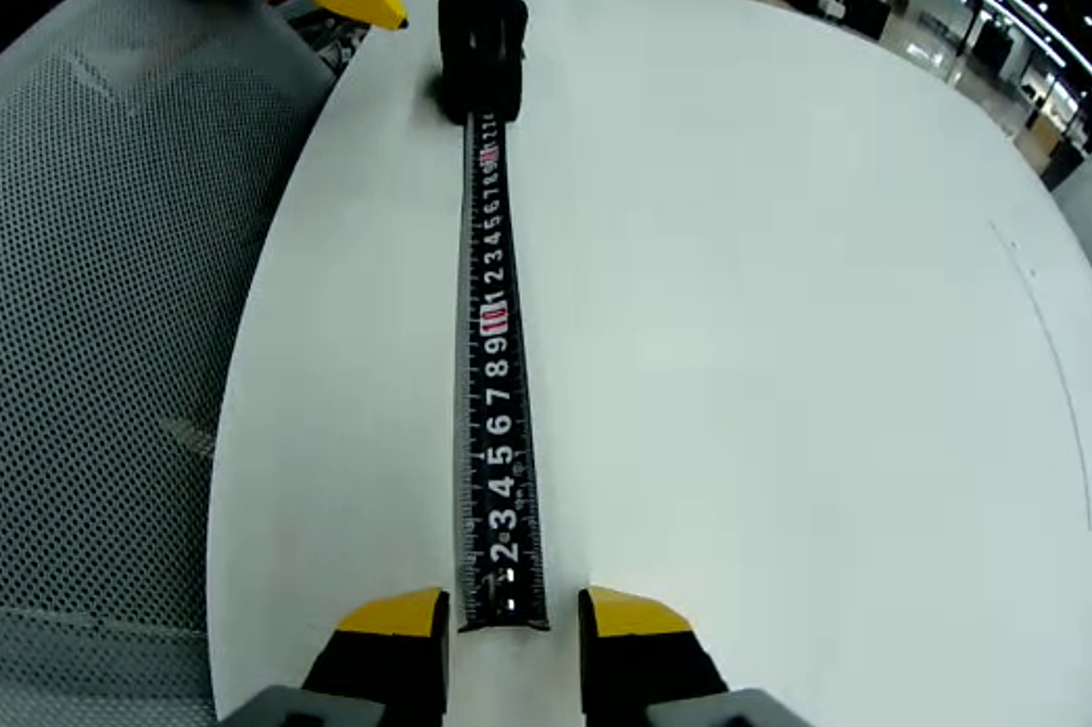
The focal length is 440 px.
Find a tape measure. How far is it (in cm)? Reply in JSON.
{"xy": [502, 579], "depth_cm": 12.0}
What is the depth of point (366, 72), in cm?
27.5
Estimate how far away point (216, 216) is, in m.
0.202
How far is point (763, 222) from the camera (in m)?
0.190
